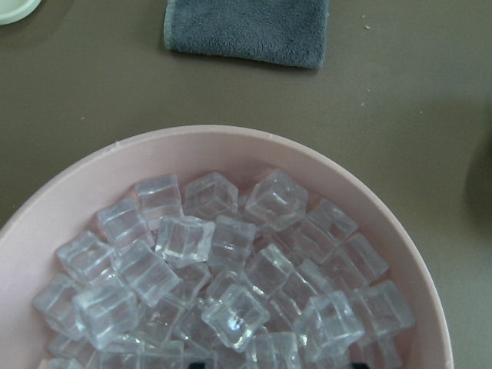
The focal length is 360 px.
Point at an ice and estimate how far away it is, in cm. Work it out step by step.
Location: (185, 237)
Endpoints: (158, 236), (210, 248)
Apparent span = sqrt((210 - 158)^2 + (248 - 236)^2) = 53 px
Real span ≈ 2.8 cm
Distance from the camera = focal length * real span / apparent span = 360 * 2.8 / 53 = 19.0 cm
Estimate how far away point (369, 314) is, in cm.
17.2
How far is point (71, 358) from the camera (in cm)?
17.5
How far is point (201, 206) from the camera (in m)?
0.195
